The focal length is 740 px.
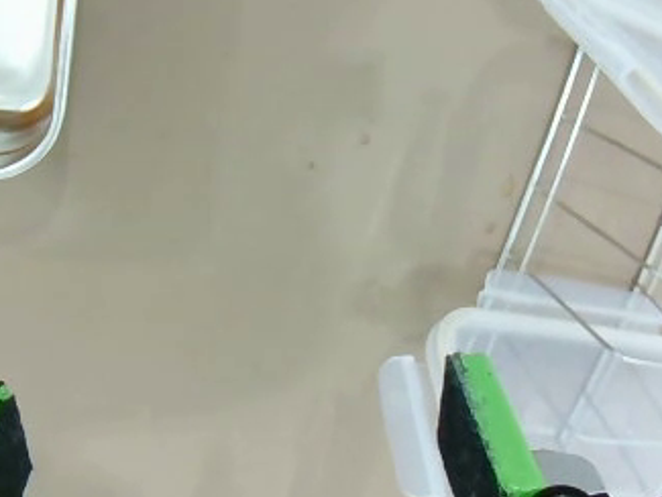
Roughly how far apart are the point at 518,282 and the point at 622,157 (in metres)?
0.083

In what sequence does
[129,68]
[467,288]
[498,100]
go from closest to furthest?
[129,68]
[498,100]
[467,288]

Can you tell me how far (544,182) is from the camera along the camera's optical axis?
1.150 ft

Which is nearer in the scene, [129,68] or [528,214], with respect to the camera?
[129,68]

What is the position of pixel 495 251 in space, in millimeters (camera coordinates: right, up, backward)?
(81, -2, -359)

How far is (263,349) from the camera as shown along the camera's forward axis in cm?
35.3

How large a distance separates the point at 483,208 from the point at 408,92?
7.0 cm

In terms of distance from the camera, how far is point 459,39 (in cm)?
31.3

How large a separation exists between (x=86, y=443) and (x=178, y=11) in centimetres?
21.8

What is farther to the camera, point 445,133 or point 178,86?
point 445,133

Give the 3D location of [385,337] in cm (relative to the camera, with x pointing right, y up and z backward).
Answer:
(2.8, -4.4, -36.5)

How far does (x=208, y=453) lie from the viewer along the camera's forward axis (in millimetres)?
371

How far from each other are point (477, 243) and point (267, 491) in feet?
0.570

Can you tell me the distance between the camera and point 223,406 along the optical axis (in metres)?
0.361

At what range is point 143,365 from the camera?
0.343 m

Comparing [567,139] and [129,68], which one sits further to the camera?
[567,139]

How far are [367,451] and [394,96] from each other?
190 mm

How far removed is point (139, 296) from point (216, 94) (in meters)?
0.099

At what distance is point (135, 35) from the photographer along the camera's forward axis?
283mm

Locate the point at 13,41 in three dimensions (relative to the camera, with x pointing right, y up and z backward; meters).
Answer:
(-0.127, 0.083, -0.271)

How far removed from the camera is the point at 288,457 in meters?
0.382

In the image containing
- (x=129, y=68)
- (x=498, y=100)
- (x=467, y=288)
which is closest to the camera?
(x=129, y=68)

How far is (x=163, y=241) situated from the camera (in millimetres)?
321
